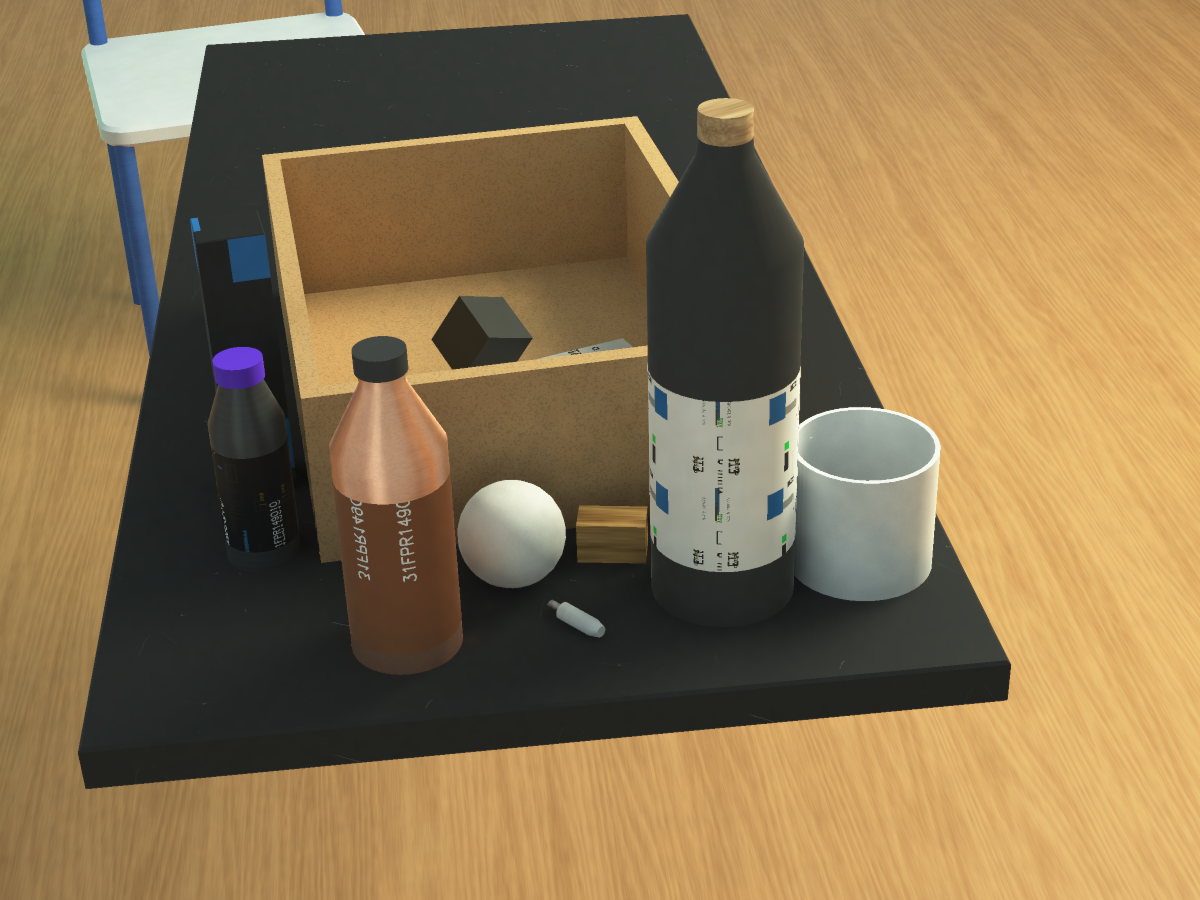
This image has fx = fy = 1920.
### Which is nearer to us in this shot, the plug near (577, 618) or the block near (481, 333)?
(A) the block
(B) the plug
(B)

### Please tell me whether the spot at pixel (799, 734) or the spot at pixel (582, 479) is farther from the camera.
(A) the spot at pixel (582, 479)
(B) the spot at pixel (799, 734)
(B)

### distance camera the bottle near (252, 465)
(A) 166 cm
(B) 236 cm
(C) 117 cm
(C)

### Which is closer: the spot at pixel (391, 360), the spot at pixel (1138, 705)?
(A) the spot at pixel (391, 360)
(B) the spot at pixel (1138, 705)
(A)

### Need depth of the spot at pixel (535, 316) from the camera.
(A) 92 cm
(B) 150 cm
(B)

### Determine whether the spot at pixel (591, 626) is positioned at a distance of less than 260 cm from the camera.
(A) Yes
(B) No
(A)

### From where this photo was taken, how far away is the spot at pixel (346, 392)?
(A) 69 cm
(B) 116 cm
(B)

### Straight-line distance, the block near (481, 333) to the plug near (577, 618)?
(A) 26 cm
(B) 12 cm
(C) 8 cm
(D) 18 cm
(A)

